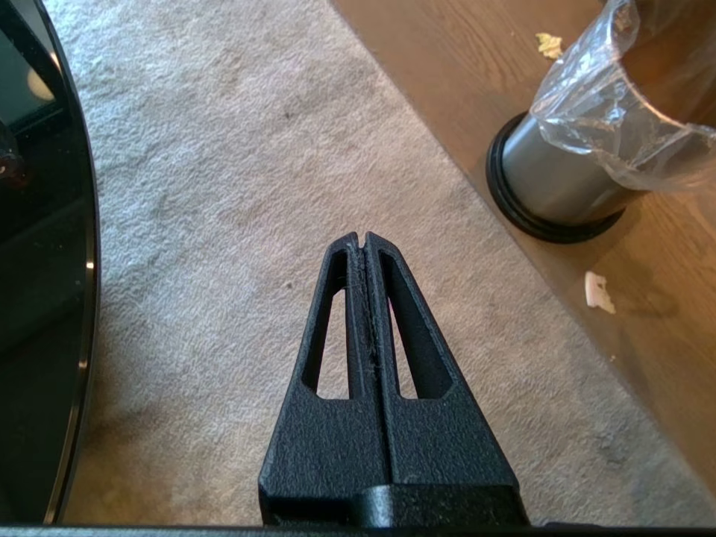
1. Can you tell how far the grey rug at pixel [259, 149] is from the camera, in m?
About 0.777 meters
2. Report the depth value at the point at [699, 412]. Measure in m.
About 0.750 meters
3. please estimate depth for the point at [498, 318]
Measure in m.
About 0.749 meters
4. how far is the point at [699, 412] from the grey rug at pixel [259, 149] in real life
Measure in m.
About 0.774 meters
5. What's the range from the camera to the point at [254, 144], in m?
About 0.778 meters
6. what is distance of the point at [675, 24] to the camera
Measure in m.
About 0.594 meters
7. What distance is the point at [396, 30] from the camera at, in m?
About 0.872 meters
8. Estimate how far from the lens the point at [433, 187] is. Measure in m.
About 0.794 meters
